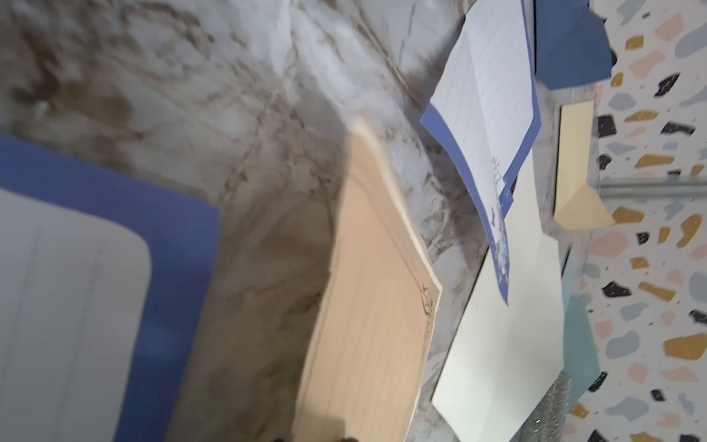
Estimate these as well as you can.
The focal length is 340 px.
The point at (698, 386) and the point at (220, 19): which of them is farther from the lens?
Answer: point at (698, 386)
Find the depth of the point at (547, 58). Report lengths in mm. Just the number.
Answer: 310
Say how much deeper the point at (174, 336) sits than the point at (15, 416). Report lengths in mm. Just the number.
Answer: 24
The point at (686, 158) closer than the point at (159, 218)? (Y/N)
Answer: N
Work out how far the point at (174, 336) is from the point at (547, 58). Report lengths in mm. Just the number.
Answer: 338
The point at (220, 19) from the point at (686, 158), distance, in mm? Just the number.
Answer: 845
